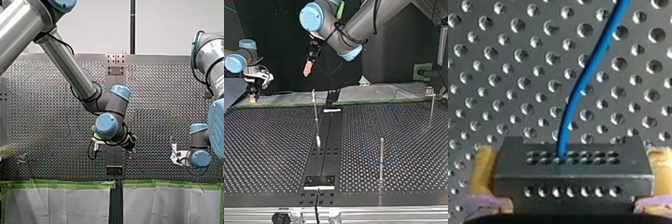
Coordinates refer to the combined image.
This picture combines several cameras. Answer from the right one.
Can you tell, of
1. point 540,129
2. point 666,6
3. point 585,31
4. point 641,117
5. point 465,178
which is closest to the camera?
point 666,6

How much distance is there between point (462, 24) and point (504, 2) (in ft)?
0.11

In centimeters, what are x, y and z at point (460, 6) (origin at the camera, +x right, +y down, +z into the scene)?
(-5.8, -6.2, 26.2)

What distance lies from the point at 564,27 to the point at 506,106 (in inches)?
2.91

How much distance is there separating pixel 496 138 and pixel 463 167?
1.78 inches

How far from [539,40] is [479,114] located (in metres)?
0.07

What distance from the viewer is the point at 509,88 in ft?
0.95

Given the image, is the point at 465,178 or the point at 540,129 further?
the point at 465,178

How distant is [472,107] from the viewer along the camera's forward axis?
1.007 ft

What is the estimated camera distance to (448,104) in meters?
0.31

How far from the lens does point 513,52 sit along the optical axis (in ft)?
0.89

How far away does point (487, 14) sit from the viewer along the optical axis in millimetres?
260

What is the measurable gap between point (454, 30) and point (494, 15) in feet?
0.10

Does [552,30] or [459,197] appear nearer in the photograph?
[552,30]

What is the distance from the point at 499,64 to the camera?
28.0cm

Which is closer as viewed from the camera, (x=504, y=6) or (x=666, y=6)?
(x=666, y=6)

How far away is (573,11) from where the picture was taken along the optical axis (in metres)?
0.25

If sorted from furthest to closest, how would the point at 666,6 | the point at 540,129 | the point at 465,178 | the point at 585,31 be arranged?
the point at 465,178
the point at 540,129
the point at 585,31
the point at 666,6

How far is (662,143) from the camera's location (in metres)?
0.29

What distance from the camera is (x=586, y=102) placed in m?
0.28

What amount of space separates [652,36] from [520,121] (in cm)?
11.0

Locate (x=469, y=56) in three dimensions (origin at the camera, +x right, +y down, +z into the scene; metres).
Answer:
(-0.057, -0.035, 0.282)

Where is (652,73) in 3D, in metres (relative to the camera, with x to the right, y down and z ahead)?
(0.054, -0.022, 0.258)
